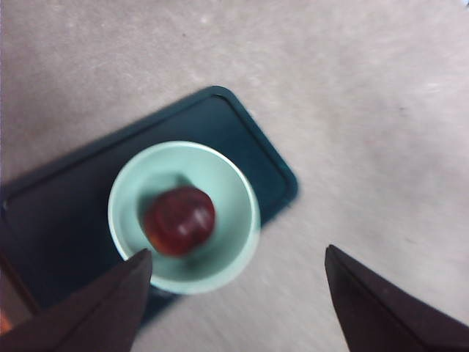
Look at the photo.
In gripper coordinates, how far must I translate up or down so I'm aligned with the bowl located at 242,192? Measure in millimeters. down: 50 millimeters
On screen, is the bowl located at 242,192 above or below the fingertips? above
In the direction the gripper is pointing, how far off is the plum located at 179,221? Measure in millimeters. 150 millimeters
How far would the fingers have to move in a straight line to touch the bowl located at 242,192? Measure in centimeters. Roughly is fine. 18 centimeters
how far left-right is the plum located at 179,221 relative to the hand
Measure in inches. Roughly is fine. left: 2 inches
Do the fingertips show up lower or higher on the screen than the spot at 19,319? higher
